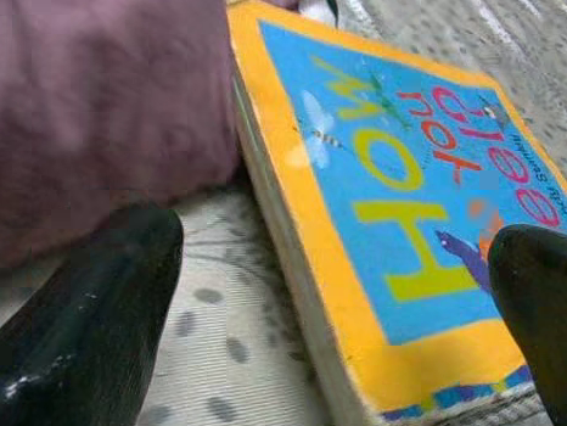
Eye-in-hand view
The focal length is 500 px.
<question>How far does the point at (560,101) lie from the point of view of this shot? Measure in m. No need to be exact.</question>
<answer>around 0.34 m</answer>
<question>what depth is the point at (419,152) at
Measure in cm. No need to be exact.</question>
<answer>around 20 cm</answer>
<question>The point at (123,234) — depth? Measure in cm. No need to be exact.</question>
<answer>around 8 cm</answer>
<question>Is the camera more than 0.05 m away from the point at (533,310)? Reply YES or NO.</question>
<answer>YES</answer>
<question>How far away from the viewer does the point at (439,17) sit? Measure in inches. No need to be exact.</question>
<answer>around 14 in</answer>
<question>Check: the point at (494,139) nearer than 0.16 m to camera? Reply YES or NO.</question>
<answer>NO</answer>
